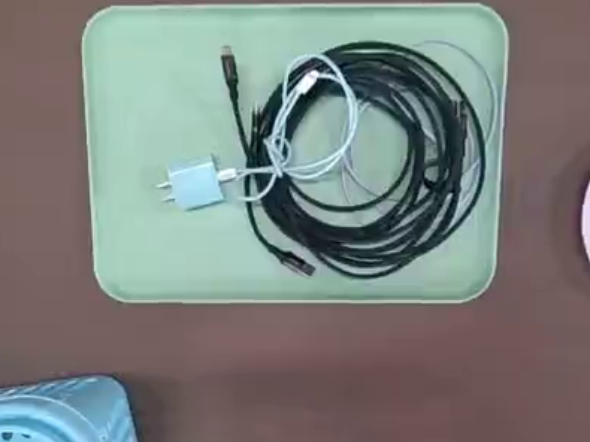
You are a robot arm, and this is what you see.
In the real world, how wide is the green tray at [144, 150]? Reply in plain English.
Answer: The width of the green tray at [144, 150] is 0.269 meters.
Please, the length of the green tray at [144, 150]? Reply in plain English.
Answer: From one end to the other, the green tray at [144, 150] is roughly 0.383 meters.
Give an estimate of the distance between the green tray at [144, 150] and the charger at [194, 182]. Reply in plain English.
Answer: Measured point to point, the green tray at [144, 150] and the charger at [194, 182] are 0.056 meters apart.
